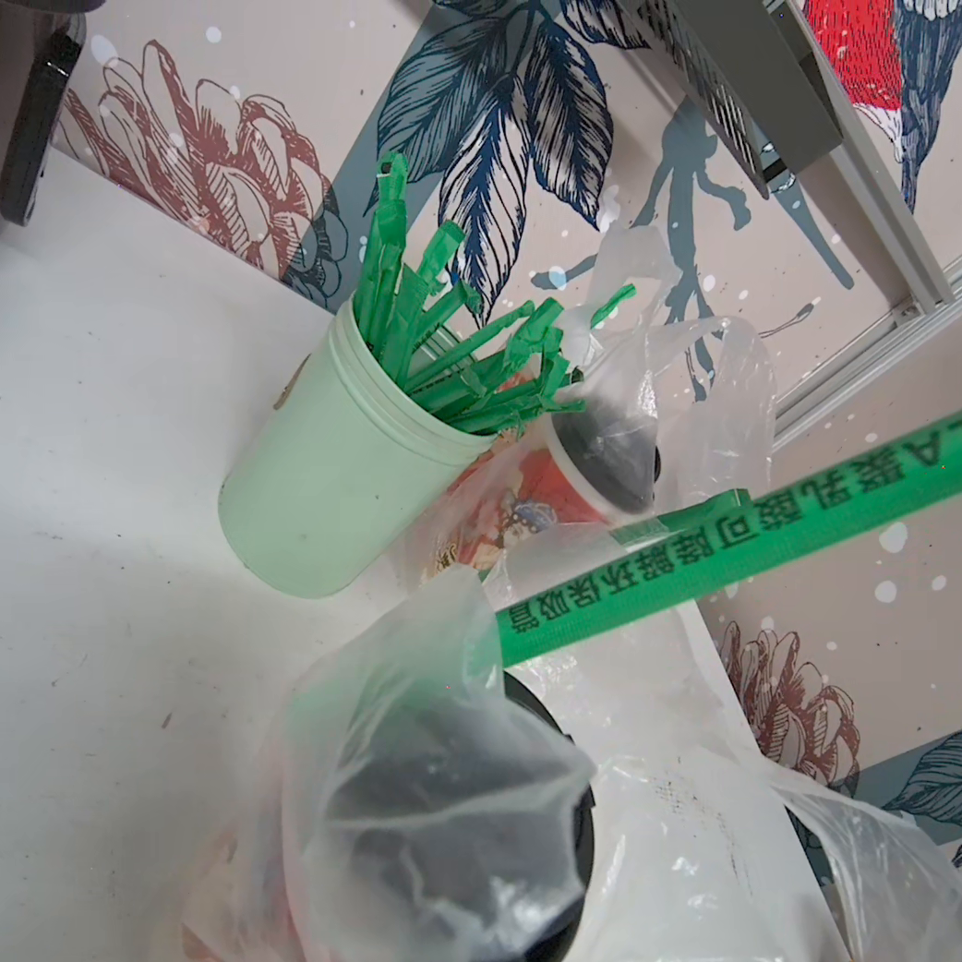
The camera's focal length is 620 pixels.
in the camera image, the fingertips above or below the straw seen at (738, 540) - below
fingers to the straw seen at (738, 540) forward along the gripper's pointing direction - 2.5 centimetres
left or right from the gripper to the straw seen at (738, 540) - right
